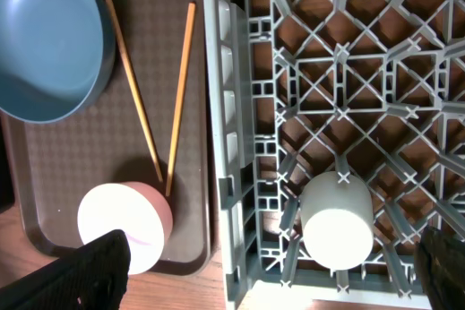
Operator: Would the hand remain short of the light-blue bowl at column 48, row 28 following a 20 inches forward move along its axis? Answer yes or no.
Robot: No
Operator: Give the along-axis distance from the fingertip plane to the wooden chopstick at column 184, row 68.
Robot: Approx. 11.3 inches
Operator: How much should the hand move in the plane at right angles to the fingers to point right at the light-blue bowl at column 48, row 28?
Robot: Left 11.4 inches and up 2.2 inches
Operator: Do I correct left or right to get aligned with the wooden chopstick at column 184, row 68?
Robot: Left
